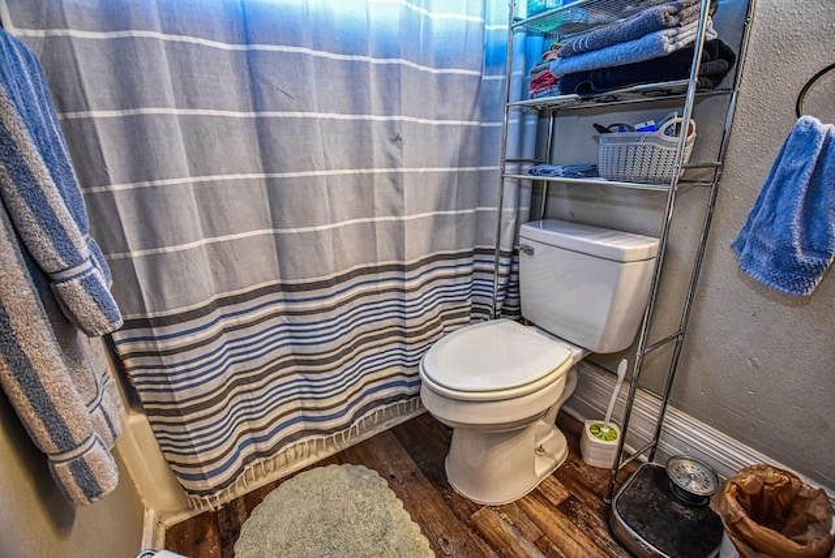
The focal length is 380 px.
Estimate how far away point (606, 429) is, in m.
1.320
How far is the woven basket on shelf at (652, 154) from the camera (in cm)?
96.8
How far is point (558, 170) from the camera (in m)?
1.172
